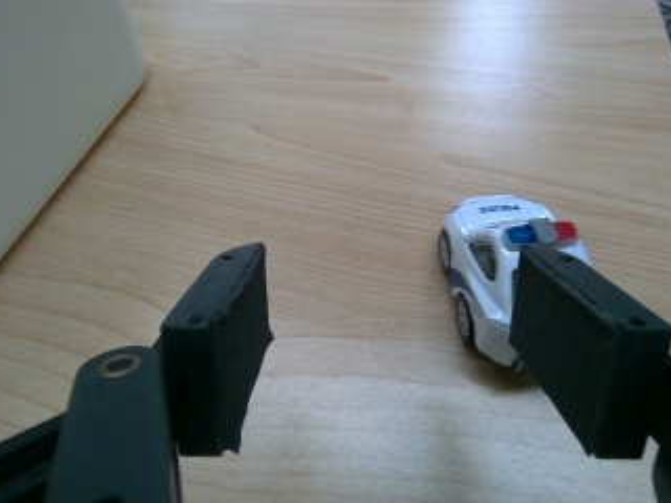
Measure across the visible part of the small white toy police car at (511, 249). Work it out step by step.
Real size ≈ 5.3 cm
Edge pixels: (460, 333), (540, 205)
Size in pixels = sqrt((540 - 460)^2 + (333 - 205)^2) = 151 px
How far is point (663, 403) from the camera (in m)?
0.069
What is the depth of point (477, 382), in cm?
14.4
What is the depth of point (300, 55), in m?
0.253
